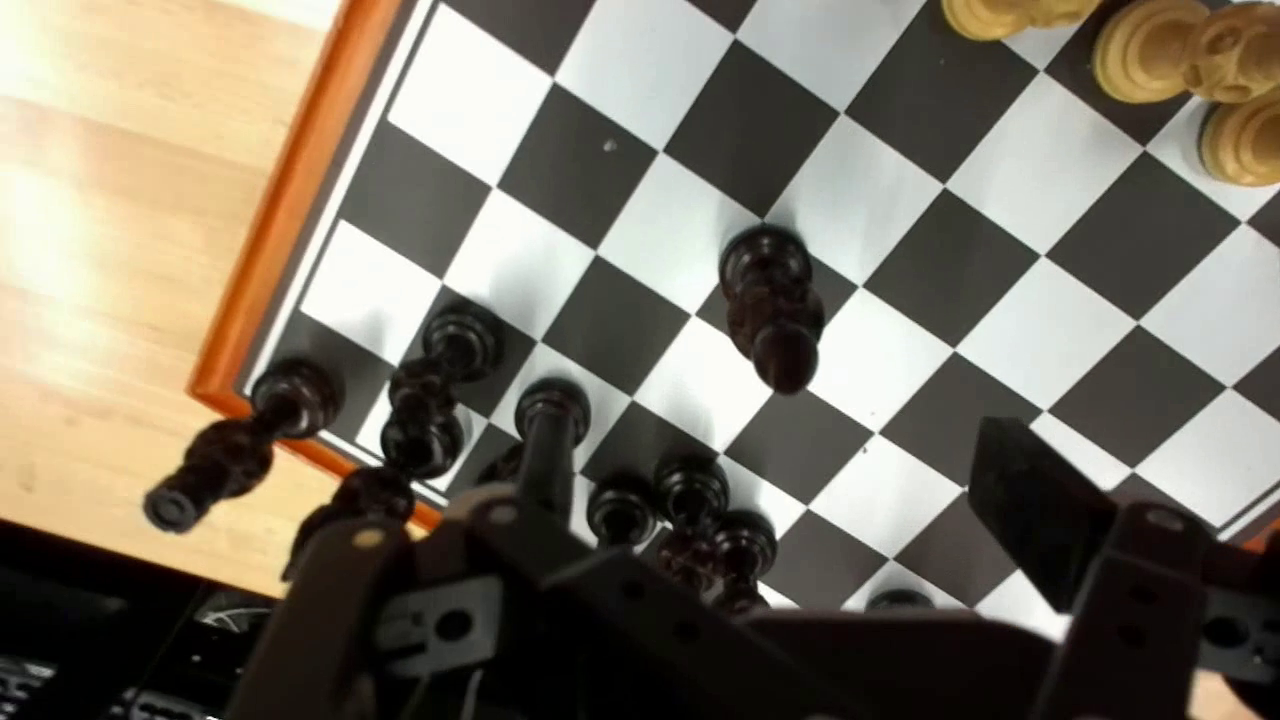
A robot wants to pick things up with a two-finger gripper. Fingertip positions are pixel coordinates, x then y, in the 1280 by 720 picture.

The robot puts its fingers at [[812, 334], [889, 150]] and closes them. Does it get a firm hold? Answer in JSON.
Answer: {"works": false, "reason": "finger_hits_object"}

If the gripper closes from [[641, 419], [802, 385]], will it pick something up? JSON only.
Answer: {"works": false, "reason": "slips"}

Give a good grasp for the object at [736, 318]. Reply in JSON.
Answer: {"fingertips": [[690, 338], [865, 298]]}

